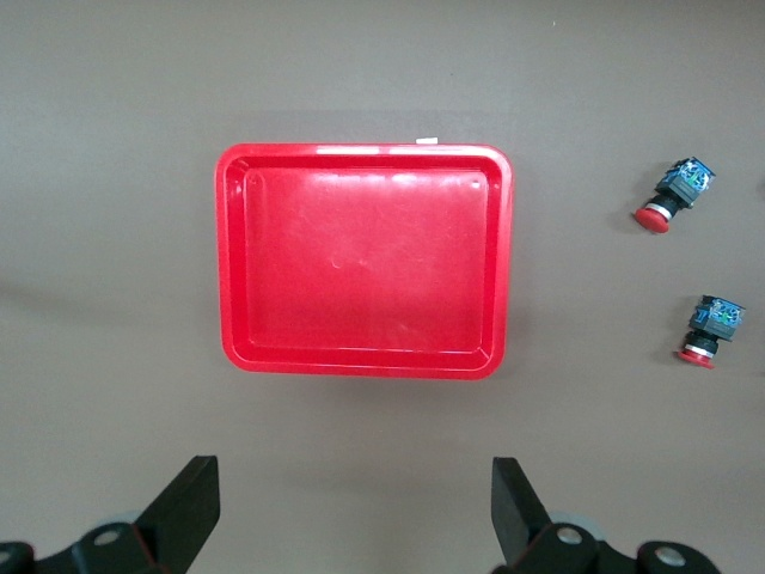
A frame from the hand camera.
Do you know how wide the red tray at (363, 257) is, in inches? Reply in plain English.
In reality, the red tray at (363, 257) is 13.8 inches wide.

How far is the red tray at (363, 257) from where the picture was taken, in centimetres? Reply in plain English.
The red tray at (363, 257) lies at roughly 58.0 centimetres from the camera.

